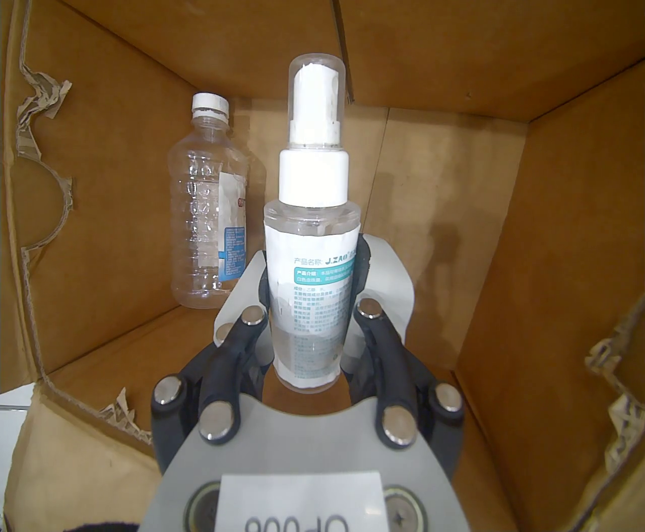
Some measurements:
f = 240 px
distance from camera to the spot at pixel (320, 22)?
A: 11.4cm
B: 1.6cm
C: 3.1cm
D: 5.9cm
A
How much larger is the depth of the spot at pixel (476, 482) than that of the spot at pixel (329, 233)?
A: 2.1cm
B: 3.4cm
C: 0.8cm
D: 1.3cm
B
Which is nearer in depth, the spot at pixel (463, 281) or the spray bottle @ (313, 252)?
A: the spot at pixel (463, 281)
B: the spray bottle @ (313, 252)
B
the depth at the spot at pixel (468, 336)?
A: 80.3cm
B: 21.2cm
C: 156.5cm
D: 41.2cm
B
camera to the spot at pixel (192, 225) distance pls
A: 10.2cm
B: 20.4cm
B
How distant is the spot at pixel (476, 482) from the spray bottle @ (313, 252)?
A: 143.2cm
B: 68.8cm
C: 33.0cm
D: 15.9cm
D
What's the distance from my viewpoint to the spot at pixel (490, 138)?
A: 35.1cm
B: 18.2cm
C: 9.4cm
B
